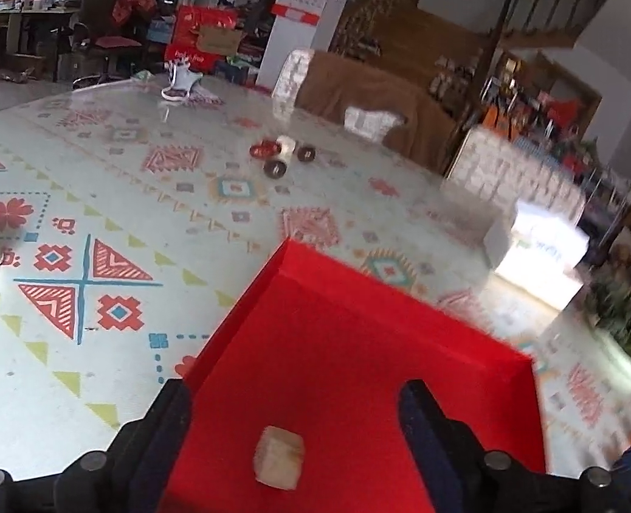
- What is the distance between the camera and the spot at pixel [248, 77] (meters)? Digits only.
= 2.42
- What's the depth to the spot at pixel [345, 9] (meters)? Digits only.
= 2.72
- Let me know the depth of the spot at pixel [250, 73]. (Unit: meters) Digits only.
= 2.43
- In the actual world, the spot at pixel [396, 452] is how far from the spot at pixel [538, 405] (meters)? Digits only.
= 0.12
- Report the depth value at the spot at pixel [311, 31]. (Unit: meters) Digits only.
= 2.22
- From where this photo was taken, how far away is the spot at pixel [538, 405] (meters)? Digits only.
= 0.23
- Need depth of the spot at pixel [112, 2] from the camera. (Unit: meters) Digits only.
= 2.34
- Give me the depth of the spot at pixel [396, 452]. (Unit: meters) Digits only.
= 0.20
